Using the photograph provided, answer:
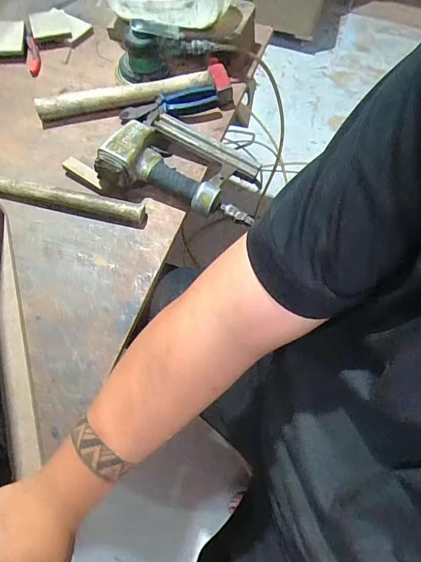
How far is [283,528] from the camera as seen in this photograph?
363mm

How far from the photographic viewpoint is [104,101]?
0.64 metres

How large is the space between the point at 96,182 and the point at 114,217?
0.228 feet

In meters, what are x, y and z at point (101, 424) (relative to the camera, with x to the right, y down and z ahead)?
(-0.096, 0.126, 0.321)

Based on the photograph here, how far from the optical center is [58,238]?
0.55 metres

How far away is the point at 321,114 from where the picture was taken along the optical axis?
1.41 m

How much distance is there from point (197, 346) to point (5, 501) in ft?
0.75

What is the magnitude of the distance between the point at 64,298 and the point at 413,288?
1.448ft

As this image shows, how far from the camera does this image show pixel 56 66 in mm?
679

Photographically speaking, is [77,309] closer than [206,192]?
Yes

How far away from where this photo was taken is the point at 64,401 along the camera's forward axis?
0.46 m

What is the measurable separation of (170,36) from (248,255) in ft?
1.80

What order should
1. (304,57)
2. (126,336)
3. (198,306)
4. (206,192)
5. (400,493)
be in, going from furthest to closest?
(304,57) → (206,192) → (126,336) → (198,306) → (400,493)

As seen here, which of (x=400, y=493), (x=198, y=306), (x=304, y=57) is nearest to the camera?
(x=400, y=493)

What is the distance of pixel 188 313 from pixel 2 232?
0.36 meters

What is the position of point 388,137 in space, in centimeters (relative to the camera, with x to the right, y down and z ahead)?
(10.1, -8.1, 20.7)

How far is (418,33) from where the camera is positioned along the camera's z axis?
159.3 centimetres

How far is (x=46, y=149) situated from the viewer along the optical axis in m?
0.60

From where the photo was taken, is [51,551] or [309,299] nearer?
[309,299]

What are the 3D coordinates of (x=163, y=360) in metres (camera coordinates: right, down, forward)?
(-0.039, 0.065, 0.298)

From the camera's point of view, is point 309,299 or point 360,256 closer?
point 360,256

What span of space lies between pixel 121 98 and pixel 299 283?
55.0 centimetres

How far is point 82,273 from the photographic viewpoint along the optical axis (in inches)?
20.87
